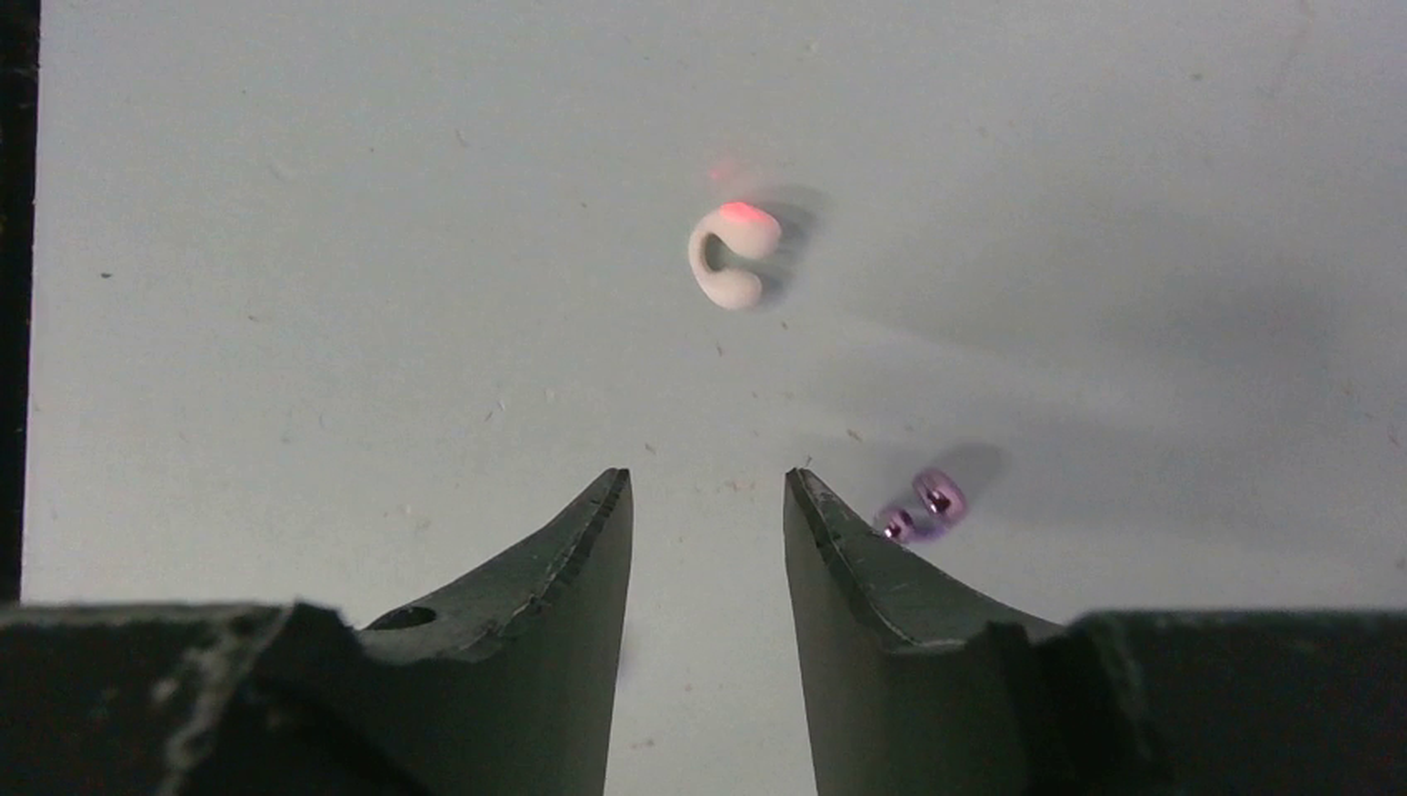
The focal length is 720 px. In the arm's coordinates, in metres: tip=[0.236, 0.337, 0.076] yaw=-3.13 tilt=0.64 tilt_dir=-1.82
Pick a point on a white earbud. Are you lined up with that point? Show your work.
White earbud: pixel (740, 224)
Going straight down, the gripper lands at: (668, 404)
Offset right in the picture ≈ 0.019 m
Offset up in the picture ≈ 0.052 m
Picture right, in the arm's axes = (cos(yaw), sin(yaw)) = (cos(-3.13), sin(-3.13)) = (-1.000, -0.012)
Picture up, in the arm's axes = (-sin(yaw), cos(yaw)) = (0.012, -1.000)
Move = offset right × picture right + offset up × picture up = 0.019 × (-1.000, -0.012) + 0.052 × (0.012, -1.000) = (-0.018, -0.052) m
Goal = tip + move = (0.236, 0.337) + (-0.018, -0.052) = (0.218, 0.285) m
Length of the move = √((-0.018)² + (-0.052)²) = 0.055 m
Lined up (within 0.02 m)? 0.055 ≥ 0.02, so no
